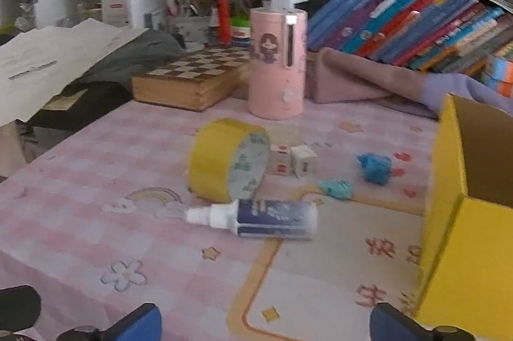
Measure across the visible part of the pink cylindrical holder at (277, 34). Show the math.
Actual size ≈ 7.9 cm
Edge pixels: (250, 63), (305, 65)
Size in pixels = √((305 - 250)² + (65 - 63)²) = 55 px
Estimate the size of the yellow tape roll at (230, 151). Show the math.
Actual size ≈ 8.0 cm
Edge pixels: (216, 202), (240, 121)
Size in pixels = √((240 - 216)² + (202 - 121)²) = 84 px
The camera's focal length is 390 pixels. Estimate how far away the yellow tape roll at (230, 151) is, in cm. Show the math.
Depth = focal length · actual size / size in pixels = 390 · 8.0 / 84 = 37.1 cm
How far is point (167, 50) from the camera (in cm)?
71.3
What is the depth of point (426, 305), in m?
0.267
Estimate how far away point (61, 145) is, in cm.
51.5
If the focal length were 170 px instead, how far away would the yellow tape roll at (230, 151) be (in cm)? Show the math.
Depth = focal length · actual size / size in pixels = 170 · 8.0 / 84 = 16.2 cm
